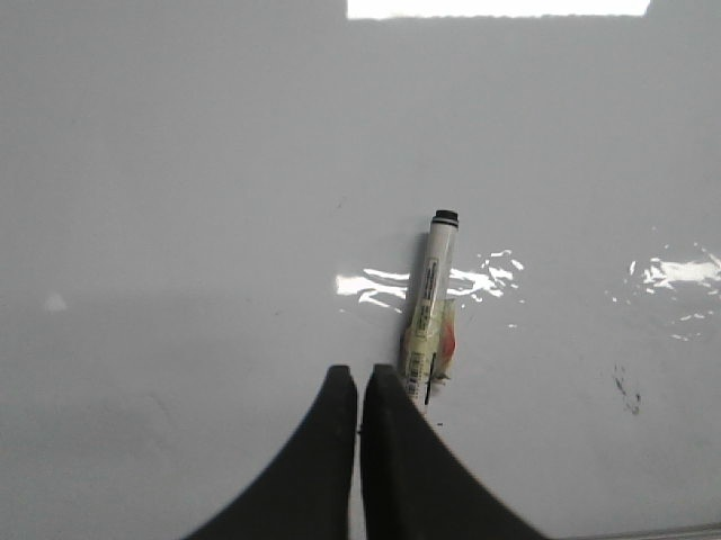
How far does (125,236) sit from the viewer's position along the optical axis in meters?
0.307

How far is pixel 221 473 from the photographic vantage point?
0.998 feet

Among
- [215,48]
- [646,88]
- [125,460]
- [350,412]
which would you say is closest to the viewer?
[350,412]

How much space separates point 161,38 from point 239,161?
8.3 centimetres

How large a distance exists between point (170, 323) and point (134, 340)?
2.0cm

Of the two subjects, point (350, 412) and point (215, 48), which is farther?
point (215, 48)

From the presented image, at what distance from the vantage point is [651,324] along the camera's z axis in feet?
1.114

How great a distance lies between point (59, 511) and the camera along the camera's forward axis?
294 mm

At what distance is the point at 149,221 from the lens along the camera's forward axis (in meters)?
0.309

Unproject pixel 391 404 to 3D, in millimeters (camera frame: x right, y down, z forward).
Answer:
(5, 27, 94)

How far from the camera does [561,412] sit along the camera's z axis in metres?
0.330

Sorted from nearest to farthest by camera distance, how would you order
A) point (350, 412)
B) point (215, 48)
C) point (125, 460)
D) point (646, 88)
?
1. point (350, 412)
2. point (125, 460)
3. point (215, 48)
4. point (646, 88)

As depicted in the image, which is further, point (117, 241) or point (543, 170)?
point (543, 170)

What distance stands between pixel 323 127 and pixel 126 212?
12.0 centimetres

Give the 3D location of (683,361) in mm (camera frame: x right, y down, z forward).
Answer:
(195, 69, 340)

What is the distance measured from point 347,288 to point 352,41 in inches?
5.83

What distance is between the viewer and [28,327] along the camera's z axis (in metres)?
0.297

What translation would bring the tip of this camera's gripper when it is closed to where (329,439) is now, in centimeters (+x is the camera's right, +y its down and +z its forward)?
(-0.4, -0.4, -3.3)

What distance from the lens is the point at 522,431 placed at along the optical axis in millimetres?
327

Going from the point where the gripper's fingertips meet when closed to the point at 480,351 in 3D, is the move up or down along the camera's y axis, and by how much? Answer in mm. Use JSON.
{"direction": "down", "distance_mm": 28}

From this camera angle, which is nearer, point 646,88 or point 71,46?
point 71,46

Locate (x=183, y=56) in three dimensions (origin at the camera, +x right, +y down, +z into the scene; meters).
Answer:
(-0.102, -0.109, 0.321)

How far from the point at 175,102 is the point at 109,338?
0.444 feet

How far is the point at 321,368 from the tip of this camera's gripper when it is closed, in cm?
20.2

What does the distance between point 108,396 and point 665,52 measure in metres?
0.388

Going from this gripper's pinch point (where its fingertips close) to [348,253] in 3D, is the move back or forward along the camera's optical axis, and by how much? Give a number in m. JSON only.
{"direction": "forward", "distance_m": 0.204}

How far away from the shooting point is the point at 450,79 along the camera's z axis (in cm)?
33.8
